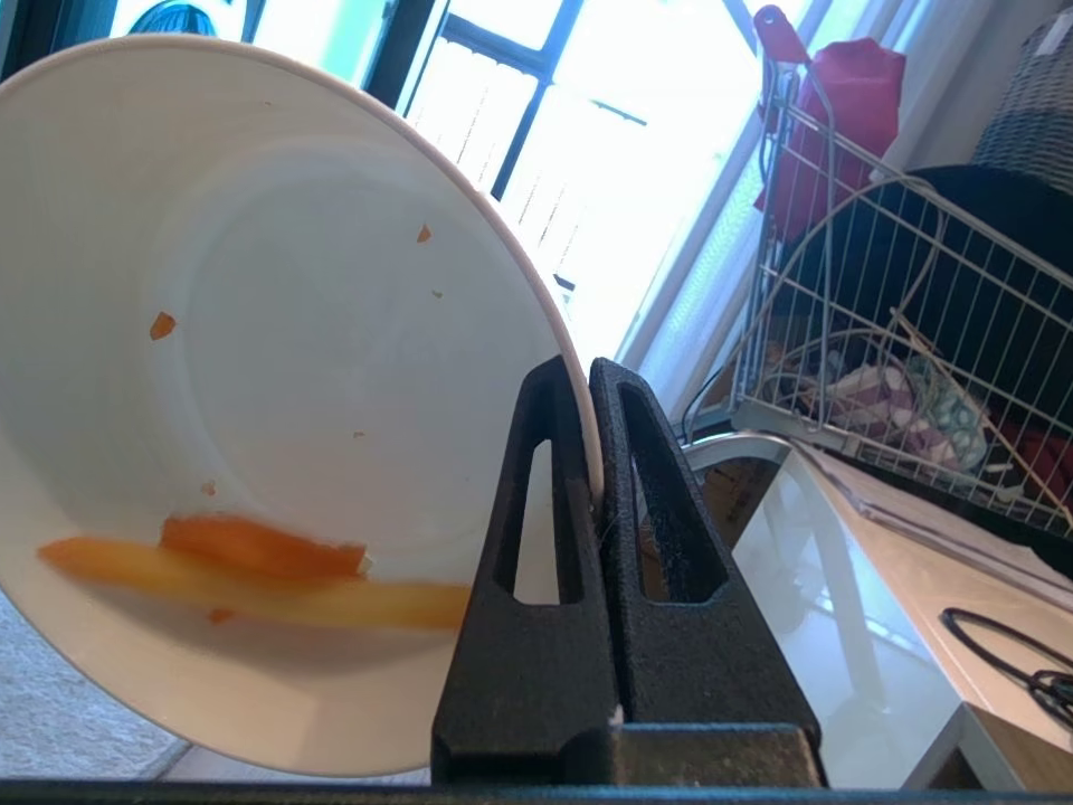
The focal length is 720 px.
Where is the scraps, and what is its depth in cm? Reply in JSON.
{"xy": [256, 565], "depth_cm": 15.7}
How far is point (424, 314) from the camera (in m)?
0.140
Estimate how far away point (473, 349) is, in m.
0.140
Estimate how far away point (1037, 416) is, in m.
0.852
